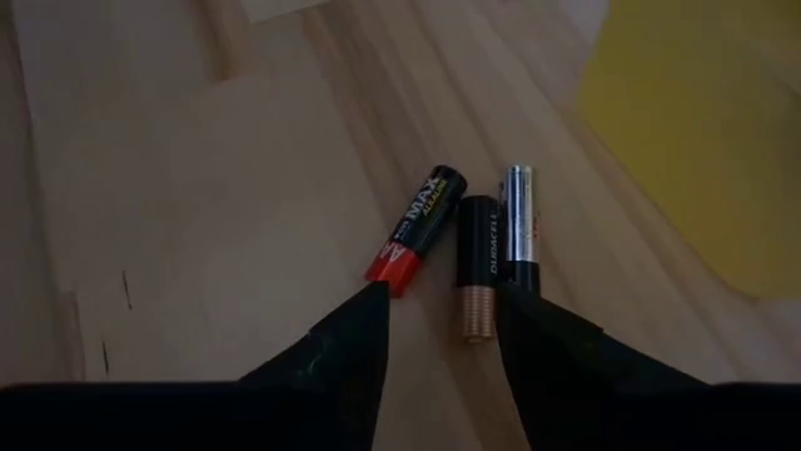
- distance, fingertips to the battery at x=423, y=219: 3 cm
